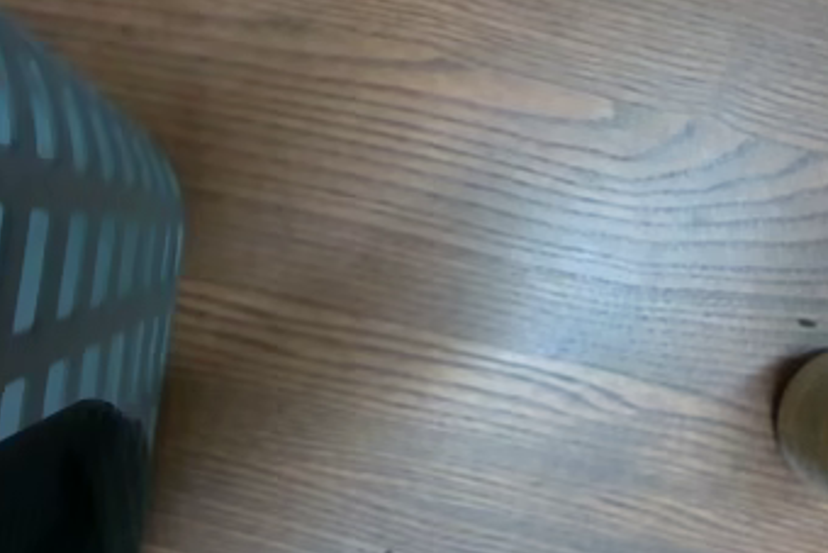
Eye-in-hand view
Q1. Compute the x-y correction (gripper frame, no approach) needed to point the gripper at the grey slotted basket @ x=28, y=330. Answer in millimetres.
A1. 105 millimetres left, 34 millimetres down.

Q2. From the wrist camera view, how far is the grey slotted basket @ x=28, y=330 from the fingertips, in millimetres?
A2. About 130 millimetres.

